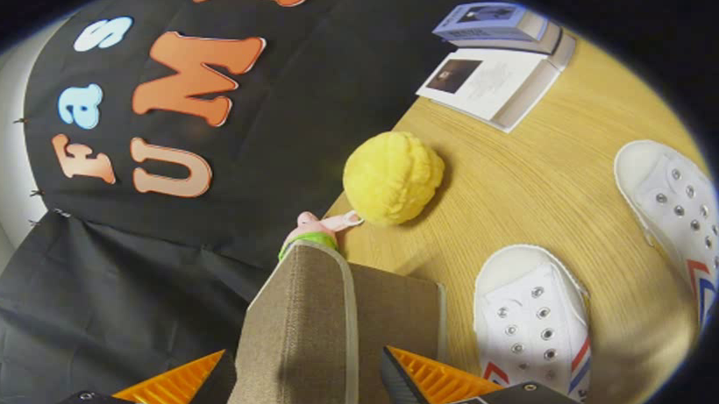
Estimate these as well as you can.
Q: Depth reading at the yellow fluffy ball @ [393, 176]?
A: 0.268 meters
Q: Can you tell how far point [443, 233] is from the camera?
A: 0.255 meters
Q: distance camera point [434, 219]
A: 0.277 meters
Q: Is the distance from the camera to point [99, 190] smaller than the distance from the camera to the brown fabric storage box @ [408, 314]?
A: no
